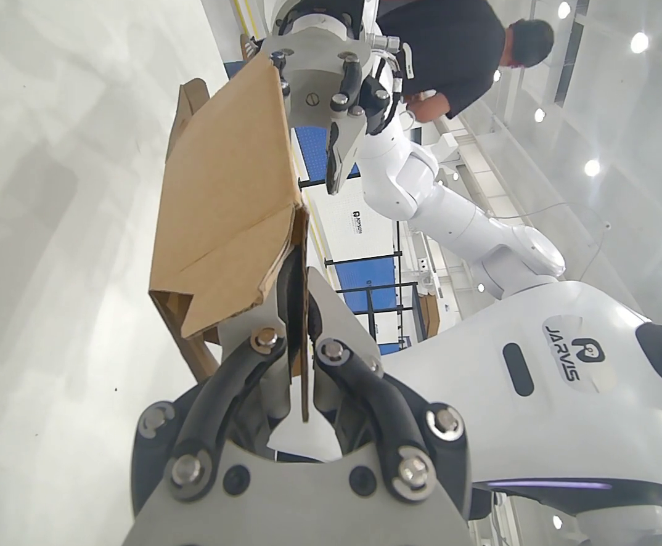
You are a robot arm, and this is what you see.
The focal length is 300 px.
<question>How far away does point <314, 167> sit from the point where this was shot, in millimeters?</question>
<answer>Roughly 3355 millimeters.</answer>
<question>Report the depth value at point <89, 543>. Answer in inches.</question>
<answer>Its depth is about 7.3 inches.</answer>
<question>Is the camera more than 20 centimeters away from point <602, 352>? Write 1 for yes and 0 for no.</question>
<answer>1</answer>
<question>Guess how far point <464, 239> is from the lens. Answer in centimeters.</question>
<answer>Looks like 56.3 centimeters.</answer>
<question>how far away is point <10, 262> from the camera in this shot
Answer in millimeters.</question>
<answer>Depth: 161 millimeters.</answer>
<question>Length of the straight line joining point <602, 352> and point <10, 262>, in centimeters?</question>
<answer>Straight line: 56.2 centimeters.</answer>
